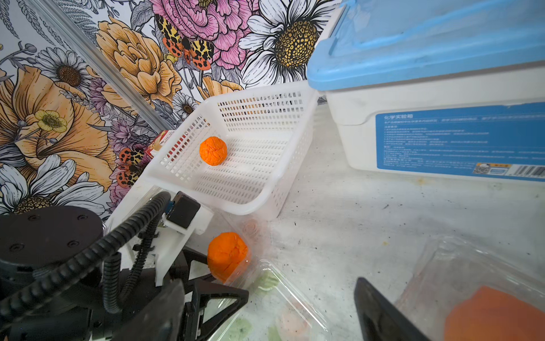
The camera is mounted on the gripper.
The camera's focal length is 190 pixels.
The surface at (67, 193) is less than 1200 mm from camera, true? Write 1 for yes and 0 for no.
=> 1
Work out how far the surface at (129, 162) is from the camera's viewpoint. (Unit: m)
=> 0.719 m
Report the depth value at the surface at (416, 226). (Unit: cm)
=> 24.4 cm
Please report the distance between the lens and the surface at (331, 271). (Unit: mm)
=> 255 mm
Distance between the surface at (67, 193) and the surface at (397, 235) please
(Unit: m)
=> 0.872 m
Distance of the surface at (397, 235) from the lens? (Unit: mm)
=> 247 mm
